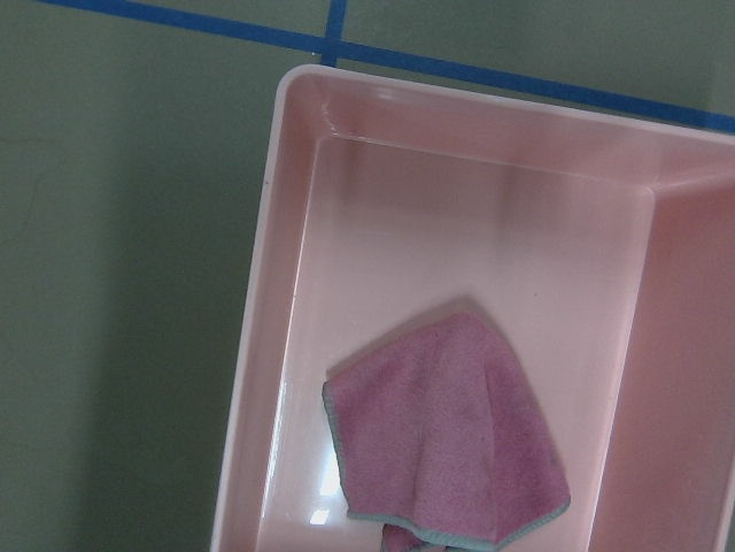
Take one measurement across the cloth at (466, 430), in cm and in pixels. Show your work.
True span: about 13.6 cm
Opposite edges: (343, 487), (535, 399)
Span in the image = sqrt((535 - 343)^2 + (487 - 399)^2) = 211 px
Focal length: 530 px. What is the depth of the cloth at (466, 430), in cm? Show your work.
Distance from the camera = focal length * true span / span in the image = 530 * 13.6 / 211 = 34.2 cm
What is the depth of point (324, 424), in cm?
34.7
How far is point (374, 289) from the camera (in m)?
0.342
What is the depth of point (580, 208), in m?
0.342
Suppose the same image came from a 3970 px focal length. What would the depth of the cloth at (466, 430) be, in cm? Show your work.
Distance from the camera = focal length * true span / span in the image = 3970 * 13.6 / 211 = 255.9 cm
